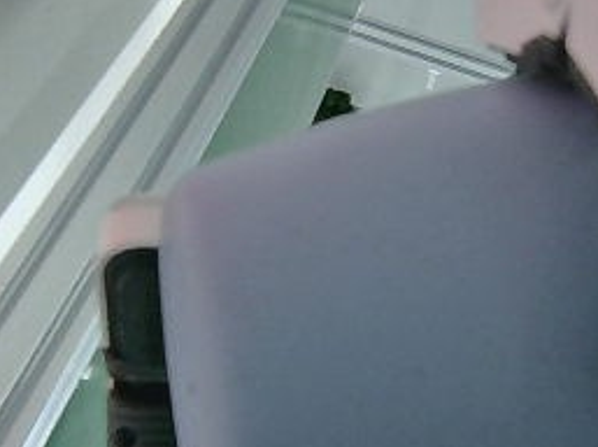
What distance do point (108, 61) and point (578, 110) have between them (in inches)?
37.67

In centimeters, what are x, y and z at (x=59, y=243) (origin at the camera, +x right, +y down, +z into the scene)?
(-8.9, 0.8, 41.2)

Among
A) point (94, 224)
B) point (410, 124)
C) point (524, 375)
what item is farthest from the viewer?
point (94, 224)

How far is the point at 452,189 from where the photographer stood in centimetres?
11.0

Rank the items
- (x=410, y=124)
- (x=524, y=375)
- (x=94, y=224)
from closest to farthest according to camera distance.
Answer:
(x=524, y=375) < (x=410, y=124) < (x=94, y=224)

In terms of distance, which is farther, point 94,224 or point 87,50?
point 87,50

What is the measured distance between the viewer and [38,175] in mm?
938

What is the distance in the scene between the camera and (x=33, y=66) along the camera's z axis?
860 millimetres

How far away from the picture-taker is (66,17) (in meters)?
0.898

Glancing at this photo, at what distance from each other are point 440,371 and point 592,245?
0.065 feet

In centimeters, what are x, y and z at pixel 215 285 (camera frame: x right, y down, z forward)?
(-0.8, 0.6, 11.0)

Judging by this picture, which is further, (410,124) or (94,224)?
(94,224)

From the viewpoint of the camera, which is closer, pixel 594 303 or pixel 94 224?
pixel 594 303

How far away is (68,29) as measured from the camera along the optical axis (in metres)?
0.912

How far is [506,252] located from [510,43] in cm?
3.2

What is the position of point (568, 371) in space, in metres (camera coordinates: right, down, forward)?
(0.027, 0.015, 0.104)

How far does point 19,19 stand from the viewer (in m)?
0.801

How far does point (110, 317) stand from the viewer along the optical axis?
0.626 ft

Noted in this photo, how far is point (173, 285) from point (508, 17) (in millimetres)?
50

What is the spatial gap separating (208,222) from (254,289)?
0.034 feet

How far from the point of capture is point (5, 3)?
76.9 centimetres

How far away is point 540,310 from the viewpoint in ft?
0.344
